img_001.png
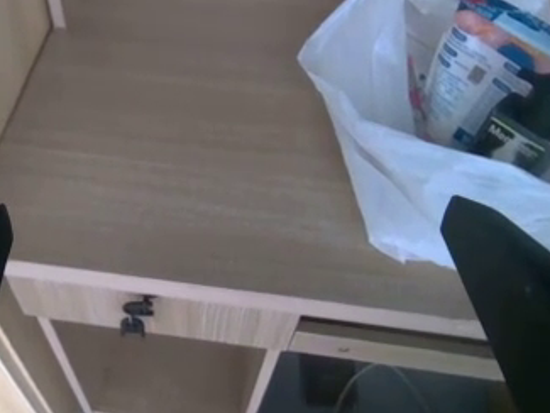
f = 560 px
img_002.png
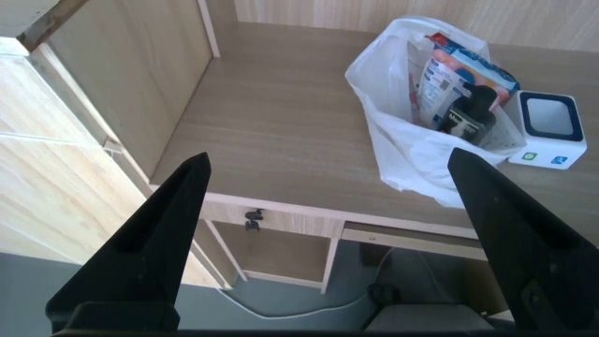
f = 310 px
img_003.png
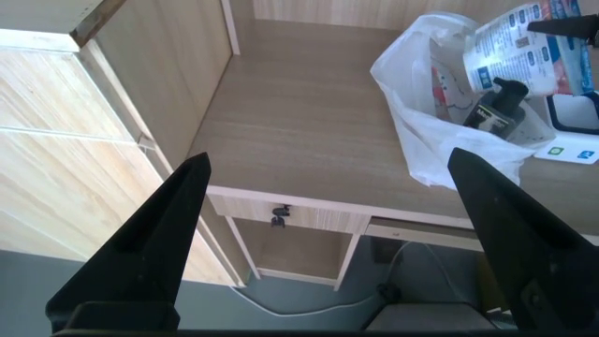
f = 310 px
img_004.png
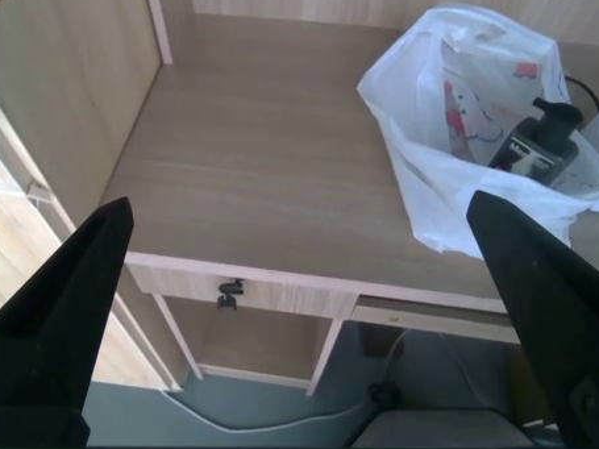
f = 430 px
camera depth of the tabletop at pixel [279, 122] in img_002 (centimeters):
55
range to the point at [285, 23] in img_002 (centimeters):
72
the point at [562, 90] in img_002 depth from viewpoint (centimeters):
60
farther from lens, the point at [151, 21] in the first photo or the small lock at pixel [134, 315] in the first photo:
point at [151, 21] in the first photo
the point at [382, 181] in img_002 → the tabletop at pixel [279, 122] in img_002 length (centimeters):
21
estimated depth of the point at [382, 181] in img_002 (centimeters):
45
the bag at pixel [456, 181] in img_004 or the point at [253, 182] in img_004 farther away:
point at [253, 182] in img_004
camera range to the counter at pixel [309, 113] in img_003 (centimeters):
56
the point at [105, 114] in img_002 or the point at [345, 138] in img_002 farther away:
point at [345, 138] in img_002
